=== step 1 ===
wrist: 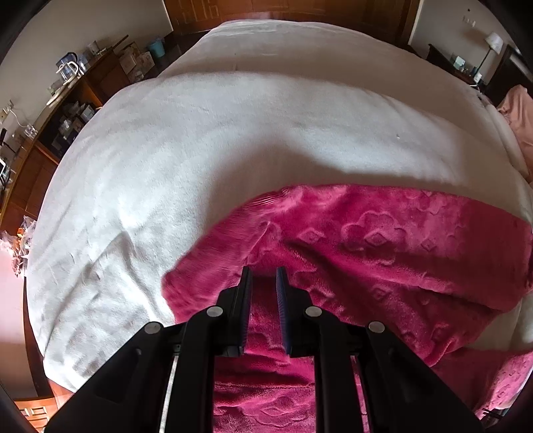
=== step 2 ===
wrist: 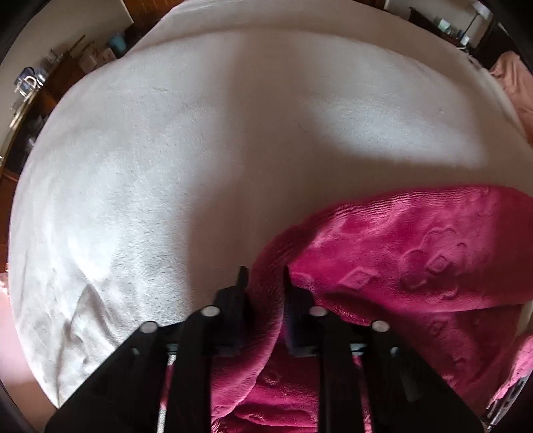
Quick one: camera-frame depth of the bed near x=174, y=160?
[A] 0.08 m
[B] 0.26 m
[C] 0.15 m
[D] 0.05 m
C

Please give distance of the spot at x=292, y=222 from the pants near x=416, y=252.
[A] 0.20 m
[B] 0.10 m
B

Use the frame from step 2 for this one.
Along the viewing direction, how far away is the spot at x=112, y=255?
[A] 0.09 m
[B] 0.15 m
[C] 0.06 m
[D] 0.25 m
B

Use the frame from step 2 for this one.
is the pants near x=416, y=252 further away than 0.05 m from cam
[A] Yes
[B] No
A

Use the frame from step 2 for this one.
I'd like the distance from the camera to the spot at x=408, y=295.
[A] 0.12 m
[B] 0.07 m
A

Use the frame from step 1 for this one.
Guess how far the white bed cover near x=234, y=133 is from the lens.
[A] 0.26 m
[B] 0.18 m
A

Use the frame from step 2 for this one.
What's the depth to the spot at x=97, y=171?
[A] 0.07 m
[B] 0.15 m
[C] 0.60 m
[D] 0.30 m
B

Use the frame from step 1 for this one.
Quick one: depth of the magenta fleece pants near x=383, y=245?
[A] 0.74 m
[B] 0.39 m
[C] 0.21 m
C

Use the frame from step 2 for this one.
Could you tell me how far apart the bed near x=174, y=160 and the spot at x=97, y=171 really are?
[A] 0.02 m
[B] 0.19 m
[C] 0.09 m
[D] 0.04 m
C

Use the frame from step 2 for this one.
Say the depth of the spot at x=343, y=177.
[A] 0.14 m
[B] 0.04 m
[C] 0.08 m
A

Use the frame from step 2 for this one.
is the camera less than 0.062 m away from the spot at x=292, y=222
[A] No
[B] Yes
A

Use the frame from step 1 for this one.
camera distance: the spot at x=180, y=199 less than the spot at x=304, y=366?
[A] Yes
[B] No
B

